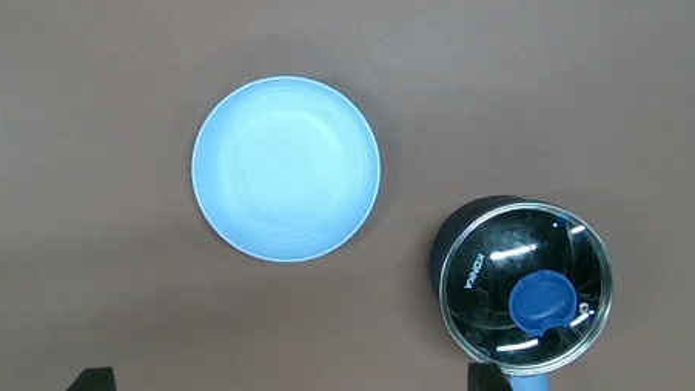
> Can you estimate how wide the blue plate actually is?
202 mm
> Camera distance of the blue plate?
Approximately 655 mm.
